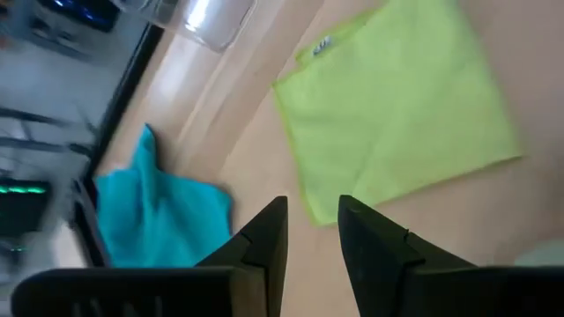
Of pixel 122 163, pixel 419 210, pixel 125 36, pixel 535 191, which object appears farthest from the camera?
pixel 125 36

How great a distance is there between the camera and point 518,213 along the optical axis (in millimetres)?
178

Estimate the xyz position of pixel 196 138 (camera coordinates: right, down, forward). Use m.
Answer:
(-0.110, -0.029, 0.360)

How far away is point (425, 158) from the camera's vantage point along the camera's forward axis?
21.2 centimetres

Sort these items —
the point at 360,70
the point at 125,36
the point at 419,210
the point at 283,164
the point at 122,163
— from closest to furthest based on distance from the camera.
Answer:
the point at 419,210
the point at 360,70
the point at 283,164
the point at 122,163
the point at 125,36

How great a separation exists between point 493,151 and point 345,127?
0.109 metres

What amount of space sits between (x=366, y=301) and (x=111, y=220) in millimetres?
401

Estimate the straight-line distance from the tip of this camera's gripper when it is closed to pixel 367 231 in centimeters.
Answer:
3.7

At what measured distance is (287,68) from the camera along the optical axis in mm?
292

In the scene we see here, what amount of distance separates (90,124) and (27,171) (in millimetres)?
1059

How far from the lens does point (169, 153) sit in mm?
388

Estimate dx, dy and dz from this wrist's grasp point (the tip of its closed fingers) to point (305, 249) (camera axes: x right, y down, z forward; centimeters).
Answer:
(0.9, 6.0, 14.8)

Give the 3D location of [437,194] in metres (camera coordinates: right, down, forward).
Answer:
(0.110, 0.023, 0.204)

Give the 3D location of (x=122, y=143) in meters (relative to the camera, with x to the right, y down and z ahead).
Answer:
(-0.265, -0.030, 0.462)

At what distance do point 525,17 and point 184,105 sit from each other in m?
0.352

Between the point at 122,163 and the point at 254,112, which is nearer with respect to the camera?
the point at 254,112

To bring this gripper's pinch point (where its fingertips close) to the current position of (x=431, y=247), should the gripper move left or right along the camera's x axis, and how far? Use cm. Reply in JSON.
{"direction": "right", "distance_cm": 2.4}

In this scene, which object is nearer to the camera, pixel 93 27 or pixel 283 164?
pixel 283 164

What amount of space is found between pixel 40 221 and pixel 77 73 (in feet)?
5.115

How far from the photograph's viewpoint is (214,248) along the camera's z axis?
307mm

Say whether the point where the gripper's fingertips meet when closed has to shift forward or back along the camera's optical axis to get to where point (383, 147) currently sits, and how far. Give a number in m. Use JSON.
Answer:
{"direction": "forward", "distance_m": 0.120}

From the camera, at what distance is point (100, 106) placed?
96.87 inches

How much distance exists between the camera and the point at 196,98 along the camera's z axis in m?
0.368

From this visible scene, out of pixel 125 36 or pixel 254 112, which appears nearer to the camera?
pixel 254 112

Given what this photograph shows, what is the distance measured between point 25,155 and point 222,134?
139.80 inches

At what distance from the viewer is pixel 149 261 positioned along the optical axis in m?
0.335

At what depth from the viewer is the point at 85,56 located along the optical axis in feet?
9.052
